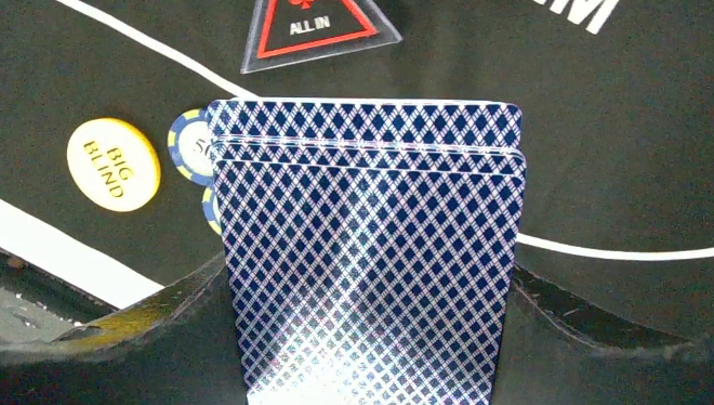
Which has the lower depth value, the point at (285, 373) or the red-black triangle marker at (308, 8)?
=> The point at (285, 373) sits closer.
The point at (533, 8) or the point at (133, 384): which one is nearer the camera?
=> The point at (133, 384) is closest.
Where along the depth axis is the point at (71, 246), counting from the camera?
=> 28 cm or so.
